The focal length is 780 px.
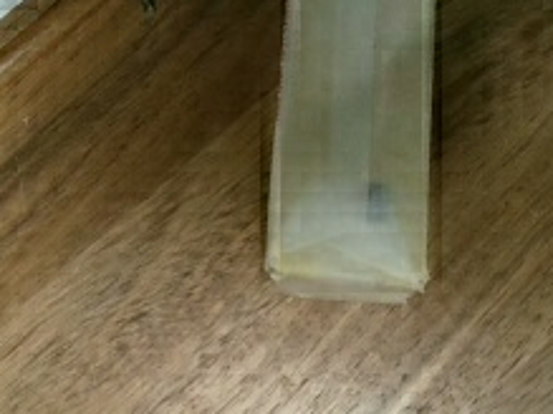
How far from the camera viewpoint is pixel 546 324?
18.7 cm

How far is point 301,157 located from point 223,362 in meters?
0.06

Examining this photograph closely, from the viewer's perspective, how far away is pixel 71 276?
0.19 m

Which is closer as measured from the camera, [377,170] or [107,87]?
[377,170]

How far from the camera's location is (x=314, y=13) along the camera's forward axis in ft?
0.55

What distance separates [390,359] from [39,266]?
89 millimetres

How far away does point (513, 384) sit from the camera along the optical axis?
18.5 centimetres

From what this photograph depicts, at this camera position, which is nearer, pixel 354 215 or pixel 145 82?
pixel 354 215

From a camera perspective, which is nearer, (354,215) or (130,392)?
(354,215)

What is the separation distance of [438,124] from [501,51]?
0.96 inches

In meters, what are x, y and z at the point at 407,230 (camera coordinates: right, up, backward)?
(0.026, -0.005, -0.160)

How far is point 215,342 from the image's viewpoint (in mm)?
190

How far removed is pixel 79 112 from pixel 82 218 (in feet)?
0.09

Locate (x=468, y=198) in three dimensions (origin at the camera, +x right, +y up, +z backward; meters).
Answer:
(0.046, 0.002, -0.193)

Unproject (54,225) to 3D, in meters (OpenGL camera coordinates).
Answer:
(-0.057, -0.005, -0.197)

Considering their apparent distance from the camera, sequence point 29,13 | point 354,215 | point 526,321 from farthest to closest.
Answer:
point 29,13
point 526,321
point 354,215

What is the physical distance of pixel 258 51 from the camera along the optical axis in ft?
0.67

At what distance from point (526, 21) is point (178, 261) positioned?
10.5cm

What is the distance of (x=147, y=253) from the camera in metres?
0.20

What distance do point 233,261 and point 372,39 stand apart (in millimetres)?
64

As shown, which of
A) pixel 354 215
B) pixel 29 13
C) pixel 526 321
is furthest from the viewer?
pixel 29 13

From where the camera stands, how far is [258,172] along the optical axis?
0.648ft

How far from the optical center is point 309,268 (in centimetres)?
16.1
